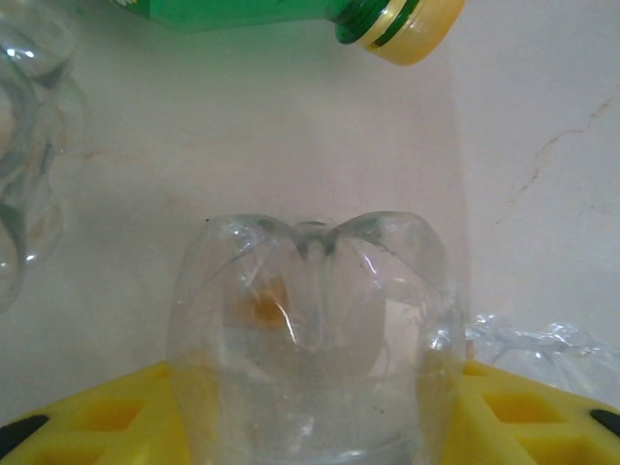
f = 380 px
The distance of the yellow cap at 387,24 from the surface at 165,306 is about 9 cm.
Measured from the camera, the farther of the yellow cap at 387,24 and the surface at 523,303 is the surface at 523,303.
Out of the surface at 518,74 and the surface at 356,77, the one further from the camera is the surface at 518,74.
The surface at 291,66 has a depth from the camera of 12 cm.
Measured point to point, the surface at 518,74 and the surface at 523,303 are 10 cm apart.
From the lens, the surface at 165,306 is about 10 cm away.
